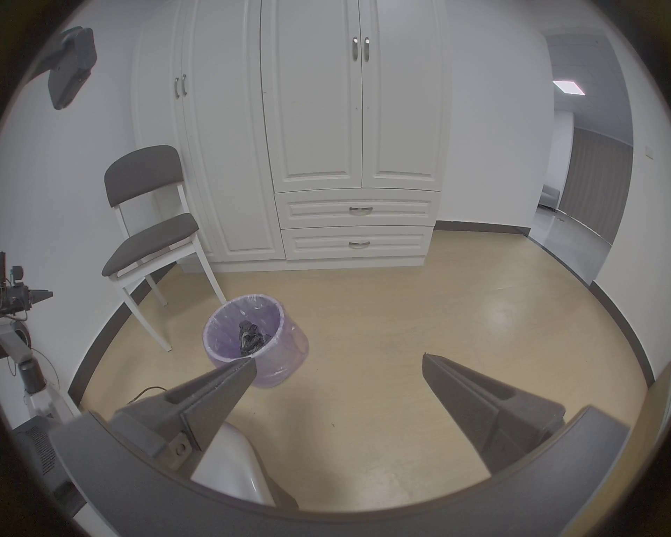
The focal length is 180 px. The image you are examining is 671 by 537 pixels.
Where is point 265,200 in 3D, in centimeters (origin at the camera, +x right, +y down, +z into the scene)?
(-33.0, -32.1, 79.2)

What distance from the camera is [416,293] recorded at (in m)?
0.852

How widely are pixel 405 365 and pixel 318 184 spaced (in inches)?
31.39

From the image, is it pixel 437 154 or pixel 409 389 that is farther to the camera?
pixel 437 154

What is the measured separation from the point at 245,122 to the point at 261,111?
0.273 ft

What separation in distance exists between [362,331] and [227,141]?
99.6 cm

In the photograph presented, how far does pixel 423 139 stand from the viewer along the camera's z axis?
632mm

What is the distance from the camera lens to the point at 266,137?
0.628 m

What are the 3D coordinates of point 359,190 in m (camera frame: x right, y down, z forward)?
(0.110, -0.353, 0.775)

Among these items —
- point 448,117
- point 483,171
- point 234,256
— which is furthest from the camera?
point 483,171

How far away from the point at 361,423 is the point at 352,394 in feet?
0.305

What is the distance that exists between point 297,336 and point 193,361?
19.11 inches

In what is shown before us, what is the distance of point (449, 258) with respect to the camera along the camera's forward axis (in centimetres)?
109.2

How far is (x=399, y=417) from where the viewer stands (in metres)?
0.421

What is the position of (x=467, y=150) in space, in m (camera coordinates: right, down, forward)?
(1.023, -0.918, 1.061)

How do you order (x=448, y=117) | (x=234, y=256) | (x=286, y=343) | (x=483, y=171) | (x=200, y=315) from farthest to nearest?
(x=483, y=171) → (x=234, y=256) → (x=200, y=315) → (x=448, y=117) → (x=286, y=343)

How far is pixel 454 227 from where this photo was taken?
57.07 inches

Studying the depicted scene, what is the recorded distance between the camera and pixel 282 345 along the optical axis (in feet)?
1.379

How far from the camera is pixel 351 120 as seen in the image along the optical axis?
0.602 meters

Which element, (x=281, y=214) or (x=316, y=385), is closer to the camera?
(x=316, y=385)

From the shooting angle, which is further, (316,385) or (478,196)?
(478,196)

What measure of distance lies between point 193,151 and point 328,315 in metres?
0.998

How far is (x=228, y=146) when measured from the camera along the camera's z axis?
633 millimetres
